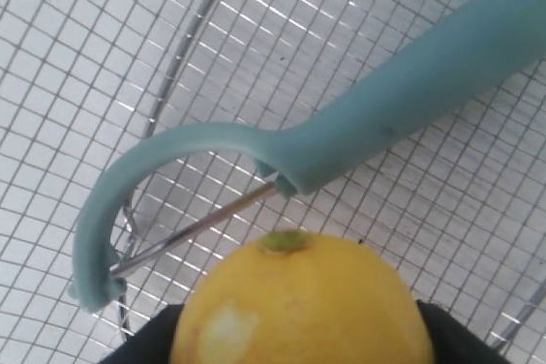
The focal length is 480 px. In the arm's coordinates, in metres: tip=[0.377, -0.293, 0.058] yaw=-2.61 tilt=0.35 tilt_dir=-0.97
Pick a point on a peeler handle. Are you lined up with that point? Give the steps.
Peeler handle: at (485, 41)
Where the gripper would land: (302, 337)
Offset right in the image ≈ 0.049 m
Offset up in the image ≈ 0.078 m
Image right, in the arm's axes = (cos(yaw), sin(yaw)) = (cos(-2.61), sin(-2.61)) = (-0.862, -0.507)
Image up, in the arm's axes = (-sin(yaw), cos(yaw)) = (0.507, -0.862)
Move = offset right × image right + offset up × image up = 0.049 × (-0.862, -0.507) + 0.078 × (0.507, -0.862) = (-0.003, -0.092) m
Target = tip + move = (0.377, -0.293) + (-0.003, -0.092) = (0.374, -0.385) m
Distance to move = √((-0.003)² + (-0.092)²) = 0.092 m
Lined up (within 0.02 m)? 0.092 ≥ 0.02, so no
